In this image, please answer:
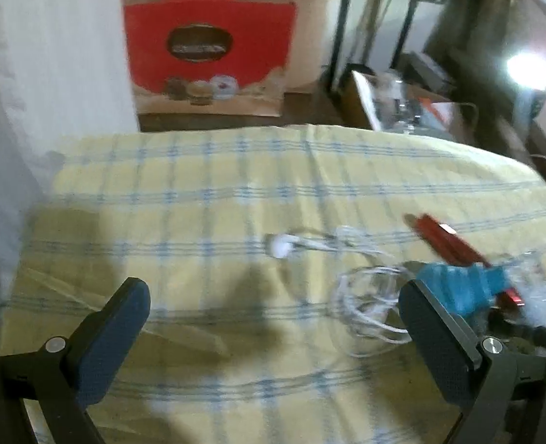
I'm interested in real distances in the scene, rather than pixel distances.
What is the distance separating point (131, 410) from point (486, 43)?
3.680 feet

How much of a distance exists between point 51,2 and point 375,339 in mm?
419

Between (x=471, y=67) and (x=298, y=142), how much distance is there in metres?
0.763

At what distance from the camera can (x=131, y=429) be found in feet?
0.399

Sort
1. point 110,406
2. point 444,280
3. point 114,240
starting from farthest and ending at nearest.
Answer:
point 114,240 → point 444,280 → point 110,406

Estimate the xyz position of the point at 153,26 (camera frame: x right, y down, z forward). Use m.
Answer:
(-0.201, -0.321, 0.392)

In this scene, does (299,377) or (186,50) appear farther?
(186,50)

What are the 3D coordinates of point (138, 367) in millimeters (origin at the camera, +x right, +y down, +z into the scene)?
(-76, 84, 144)

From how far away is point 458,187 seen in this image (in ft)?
0.863

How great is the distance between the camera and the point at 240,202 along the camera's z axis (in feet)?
0.722

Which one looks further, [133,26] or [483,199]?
[133,26]

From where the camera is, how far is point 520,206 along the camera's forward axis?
0.261 m

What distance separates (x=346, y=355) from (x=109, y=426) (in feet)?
0.473

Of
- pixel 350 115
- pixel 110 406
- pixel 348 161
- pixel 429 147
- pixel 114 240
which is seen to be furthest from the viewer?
pixel 350 115

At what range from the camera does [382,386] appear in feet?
0.496

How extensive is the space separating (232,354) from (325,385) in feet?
0.182

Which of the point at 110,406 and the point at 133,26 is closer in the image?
the point at 110,406

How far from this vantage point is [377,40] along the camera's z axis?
2.819 feet

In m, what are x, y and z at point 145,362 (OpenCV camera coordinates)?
(-0.071, 0.081, 0.147)

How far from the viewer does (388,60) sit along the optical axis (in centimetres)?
91.9

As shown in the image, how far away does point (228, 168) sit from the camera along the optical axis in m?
0.236

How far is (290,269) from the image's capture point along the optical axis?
0.634ft

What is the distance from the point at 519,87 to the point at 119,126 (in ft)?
2.714
